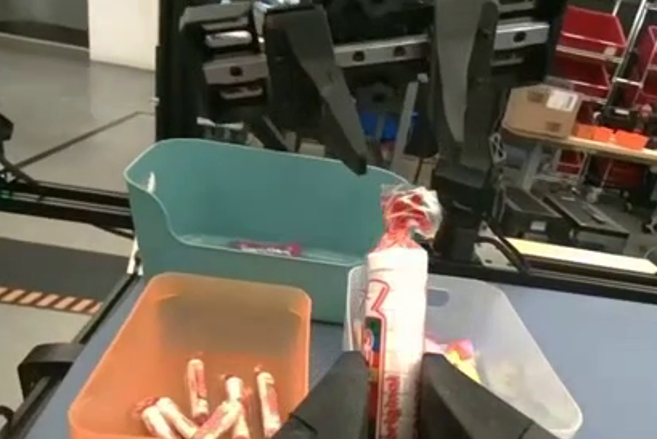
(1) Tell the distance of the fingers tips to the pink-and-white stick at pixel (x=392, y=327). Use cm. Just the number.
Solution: 1.3
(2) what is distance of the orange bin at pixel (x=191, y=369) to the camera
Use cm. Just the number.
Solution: 40.5
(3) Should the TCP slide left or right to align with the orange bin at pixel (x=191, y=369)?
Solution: left
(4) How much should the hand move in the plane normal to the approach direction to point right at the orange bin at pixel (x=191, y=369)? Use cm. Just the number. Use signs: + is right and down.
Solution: [-13.2, 15.0]
